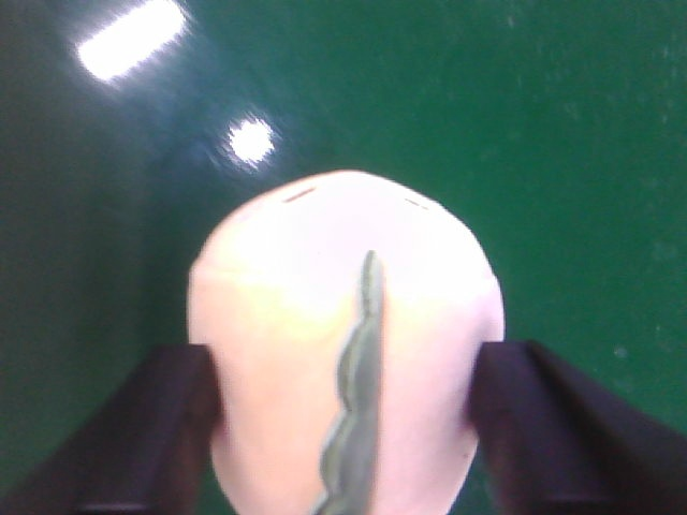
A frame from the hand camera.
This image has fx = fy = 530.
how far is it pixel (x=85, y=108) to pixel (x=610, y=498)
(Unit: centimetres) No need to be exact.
approx. 18 centimetres
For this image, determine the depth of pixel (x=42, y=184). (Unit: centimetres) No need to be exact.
approx. 17 centimetres
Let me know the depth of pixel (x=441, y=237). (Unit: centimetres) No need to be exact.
approx. 10 centimetres
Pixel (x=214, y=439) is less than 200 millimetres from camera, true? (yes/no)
yes
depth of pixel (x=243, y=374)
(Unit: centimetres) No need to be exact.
approx. 10 centimetres
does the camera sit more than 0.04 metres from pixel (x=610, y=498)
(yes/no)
yes
